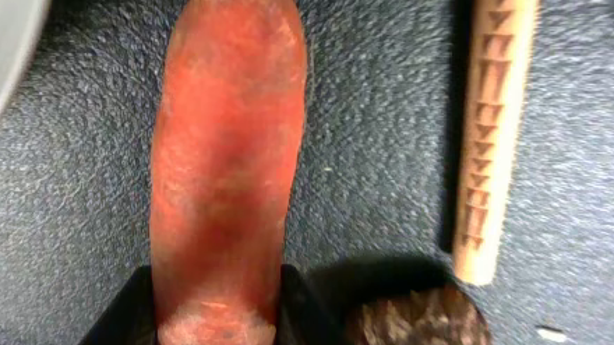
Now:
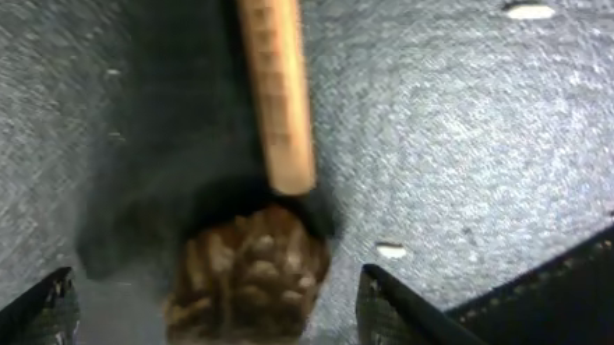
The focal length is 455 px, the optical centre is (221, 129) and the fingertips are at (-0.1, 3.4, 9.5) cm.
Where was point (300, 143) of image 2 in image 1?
[490, 246]
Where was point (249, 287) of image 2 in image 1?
out of view
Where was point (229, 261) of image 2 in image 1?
[405, 332]
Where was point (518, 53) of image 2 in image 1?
out of view
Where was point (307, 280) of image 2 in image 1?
out of view
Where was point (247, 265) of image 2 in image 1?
[423, 340]
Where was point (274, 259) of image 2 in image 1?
[449, 338]
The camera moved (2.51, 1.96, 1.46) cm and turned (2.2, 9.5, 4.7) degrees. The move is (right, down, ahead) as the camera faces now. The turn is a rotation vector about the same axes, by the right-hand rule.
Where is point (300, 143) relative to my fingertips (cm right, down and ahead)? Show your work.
Match in image 1: (490, 246)
Lens distortion: small
With the camera's turn undone = (490, 246) rotated by (-2.2, -9.5, -4.7) degrees = (407, 237)
Disparity in x = 407 - 300 = 107 px
Pixels from centre = 407 - 221 = 186 px
Depth = (focal length * move right - pixels from centre * move ahead) / disparity = (455 * 2.51 - 186 * 1.46) / 107 = (1142.05 - 271.56) / 107 = 870.49 / 107 = 8.1 cm
Right of the camera = (x - centre x) * depth / focal length = (300 - 221) * 8.1 / 455 = 1.4 cm
Down from the camera = (y - centre y) * depth / focal length = (143 - 129) * 8.1 / 455 = 0.2 cm
Offset = (right, down, depth) - fingertips = (1.4, 0.2, 8.1) - (-0.1, 3.4, 9.5) = (1.5, -3.2, -1.4) cm
Is that point where the fingertips would close? no
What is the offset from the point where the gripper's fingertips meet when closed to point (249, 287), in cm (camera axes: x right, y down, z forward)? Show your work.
Match in image 1: out of view, so can't triangulate
Depth ≈ 8.2 cm
Right of the camera = (x - centre x) * depth / focal length = (249 - 221) * 8.2 / 455 = 0.5 cm
Down from the camera = (y - centre y) * depth / focal length = (287 - 129) * 8.2 / 455 = 2.8 cm
Offset = (right, down, depth) - fingertips = (0.5, 2.8, 8.2) - (-0.1, 3.4, 9.5) = (0.6, -0.6, -1.3) cm
Is that point where the fingertips would close? maybe
